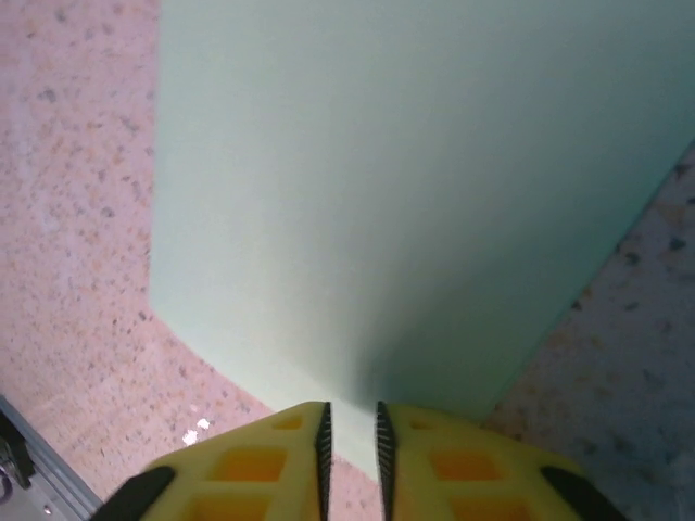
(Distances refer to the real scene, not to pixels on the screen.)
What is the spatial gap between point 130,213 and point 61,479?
1.001ft

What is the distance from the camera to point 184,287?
4.89 inches

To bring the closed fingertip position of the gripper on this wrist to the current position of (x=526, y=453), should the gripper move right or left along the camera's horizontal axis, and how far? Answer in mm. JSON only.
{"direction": "right", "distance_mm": 26}

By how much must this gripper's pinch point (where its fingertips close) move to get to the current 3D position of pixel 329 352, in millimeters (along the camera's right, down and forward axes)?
(-6, -14, 6)

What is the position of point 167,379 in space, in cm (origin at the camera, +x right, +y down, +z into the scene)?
(-6.6, 4.1, 15.3)

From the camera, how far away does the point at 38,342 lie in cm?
22.8

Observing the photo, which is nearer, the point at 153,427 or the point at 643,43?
the point at 643,43

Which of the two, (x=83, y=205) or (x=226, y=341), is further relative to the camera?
(x=83, y=205)

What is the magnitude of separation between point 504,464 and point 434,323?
2.6cm

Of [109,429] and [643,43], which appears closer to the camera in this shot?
[643,43]

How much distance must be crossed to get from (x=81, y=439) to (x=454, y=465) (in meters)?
0.258

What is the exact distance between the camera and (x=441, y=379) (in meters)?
0.084

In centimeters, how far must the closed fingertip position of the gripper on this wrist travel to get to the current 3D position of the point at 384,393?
0.9

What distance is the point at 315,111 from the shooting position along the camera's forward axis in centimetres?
7.8

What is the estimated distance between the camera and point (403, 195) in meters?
0.074

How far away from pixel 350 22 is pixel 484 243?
4.2 cm

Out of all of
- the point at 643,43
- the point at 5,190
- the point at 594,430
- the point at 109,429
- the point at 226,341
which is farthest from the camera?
the point at 109,429

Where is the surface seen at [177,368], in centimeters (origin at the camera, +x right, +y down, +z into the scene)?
(-5.9, 3.6, 14.5)

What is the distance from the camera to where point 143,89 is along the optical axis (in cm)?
10.3

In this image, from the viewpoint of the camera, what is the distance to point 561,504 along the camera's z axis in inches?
2.11

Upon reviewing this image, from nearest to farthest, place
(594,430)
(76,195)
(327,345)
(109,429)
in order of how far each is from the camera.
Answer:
(594,430)
(327,345)
(76,195)
(109,429)

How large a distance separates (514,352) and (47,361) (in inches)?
10.03

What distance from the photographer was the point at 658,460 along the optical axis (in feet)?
0.215

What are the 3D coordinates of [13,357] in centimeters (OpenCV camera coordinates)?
(-21.5, 6.0, 27.0)

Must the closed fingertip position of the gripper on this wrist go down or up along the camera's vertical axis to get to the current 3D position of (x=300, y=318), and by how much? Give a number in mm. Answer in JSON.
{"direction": "up", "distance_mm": 22}

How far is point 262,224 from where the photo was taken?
3.78 inches

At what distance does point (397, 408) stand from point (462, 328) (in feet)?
0.070
